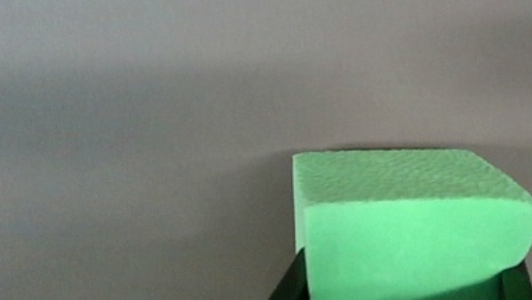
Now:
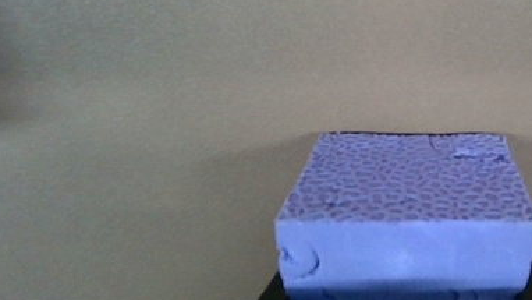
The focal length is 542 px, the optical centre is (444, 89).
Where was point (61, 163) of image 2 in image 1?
out of view
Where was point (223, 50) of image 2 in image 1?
out of view
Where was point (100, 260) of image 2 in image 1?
out of view
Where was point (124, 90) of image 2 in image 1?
out of view
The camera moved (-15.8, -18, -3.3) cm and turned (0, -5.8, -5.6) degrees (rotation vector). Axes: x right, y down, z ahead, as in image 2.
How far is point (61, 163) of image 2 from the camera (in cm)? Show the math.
Same point in image 1: out of view, so can't triangulate
Depth by eye ≈ 17.8 cm
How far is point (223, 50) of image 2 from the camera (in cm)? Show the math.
Same point in image 1: out of view, so can't triangulate
Depth by eye ≈ 17.2 cm
